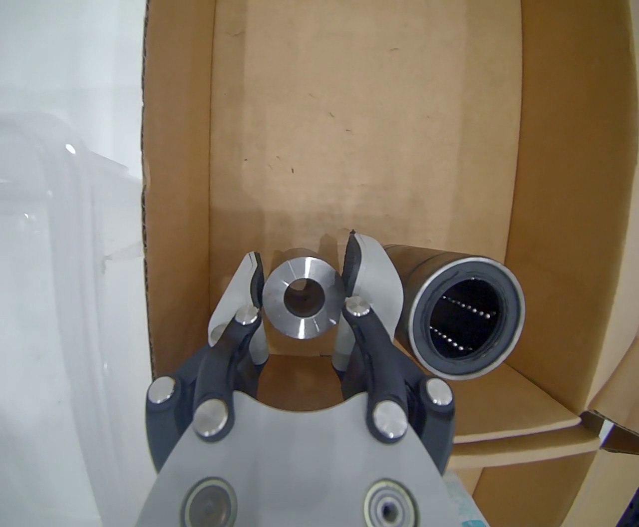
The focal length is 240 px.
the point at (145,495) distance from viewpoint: 6.9 inches
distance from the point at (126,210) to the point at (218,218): 2.3 inches
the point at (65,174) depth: 5.5 inches
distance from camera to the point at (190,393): 2.8 inches
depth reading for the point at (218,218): 5.8 inches
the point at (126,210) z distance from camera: 5.7 inches
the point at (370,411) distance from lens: 2.3 inches
